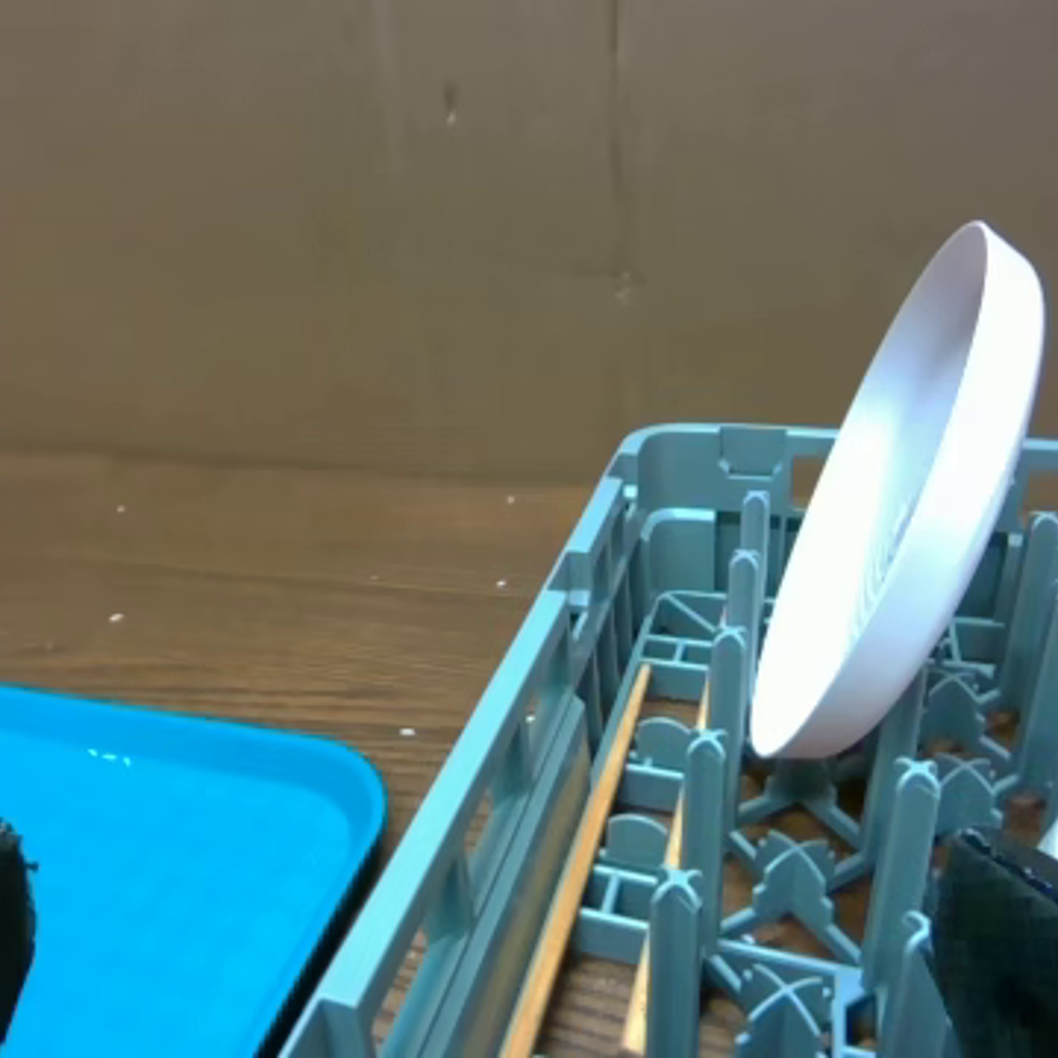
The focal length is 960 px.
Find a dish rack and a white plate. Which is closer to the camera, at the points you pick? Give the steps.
Dish rack: pixel (642, 603), depth ≈ 44.1 cm
White plate: pixel (988, 318), depth ≈ 24.1 cm
Comparison: 24.1 < 44.1
Closer to the camera: white plate
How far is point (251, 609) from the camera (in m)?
0.524
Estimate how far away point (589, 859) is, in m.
0.308
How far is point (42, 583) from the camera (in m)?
0.569
